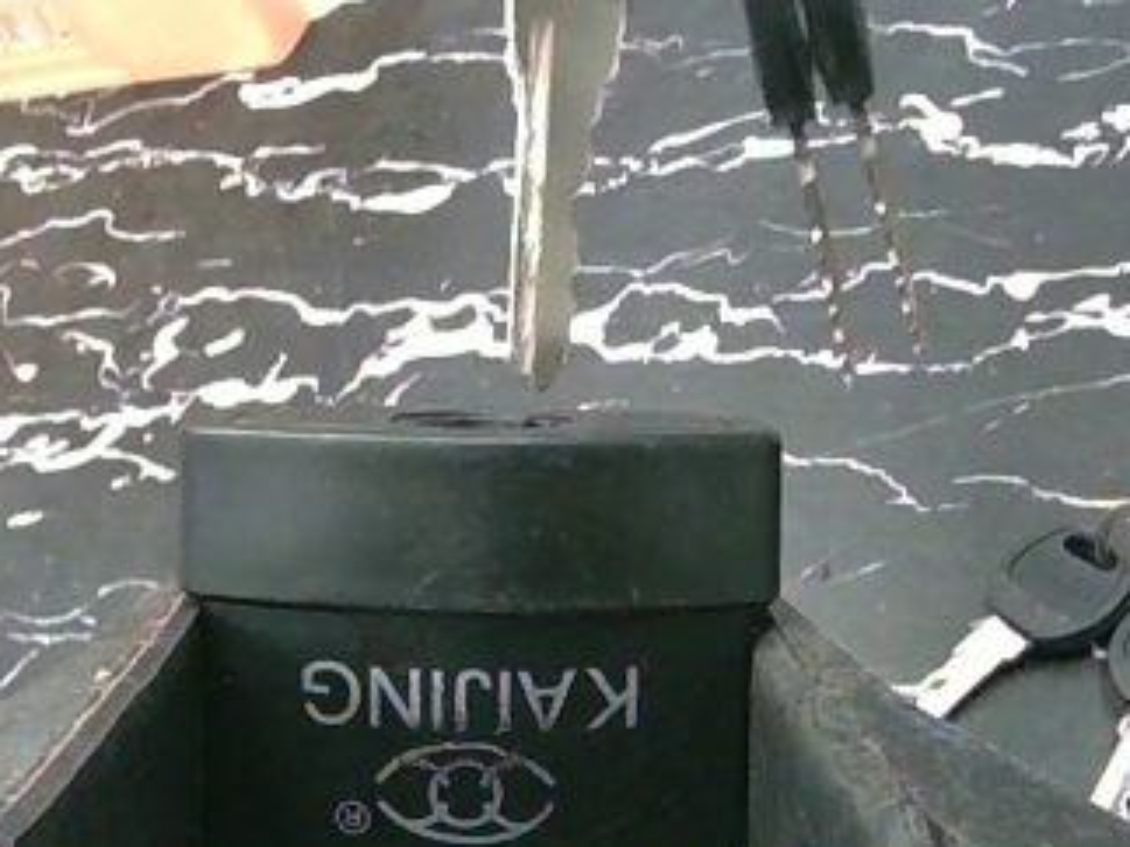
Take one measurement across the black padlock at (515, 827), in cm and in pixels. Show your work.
Actual span: about 5.0 cm
Edge pixels: (208, 827), (743, 827)
Span in the image = 743 - 208 = 535 px
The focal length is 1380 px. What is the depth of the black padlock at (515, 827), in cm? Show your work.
Depth = focal length * actual span / span in the image = 1380 * 5.0 / 535 = 12.9 cm
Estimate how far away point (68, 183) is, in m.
0.453
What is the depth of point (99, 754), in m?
0.103
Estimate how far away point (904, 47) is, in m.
0.343
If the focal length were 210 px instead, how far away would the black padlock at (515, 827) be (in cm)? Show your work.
Depth = focal length * actual span / span in the image = 210 * 5.0 / 535 = 2.0 cm
